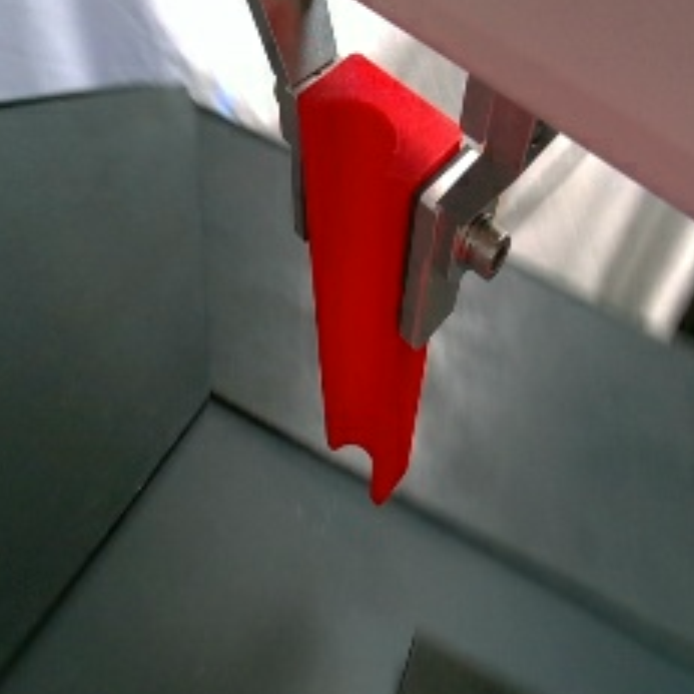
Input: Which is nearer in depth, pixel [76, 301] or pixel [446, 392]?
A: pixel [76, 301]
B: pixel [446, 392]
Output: A
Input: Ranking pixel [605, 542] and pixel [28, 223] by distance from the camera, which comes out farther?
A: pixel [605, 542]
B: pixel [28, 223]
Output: A
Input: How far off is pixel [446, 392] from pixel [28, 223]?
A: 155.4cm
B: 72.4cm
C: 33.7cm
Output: C
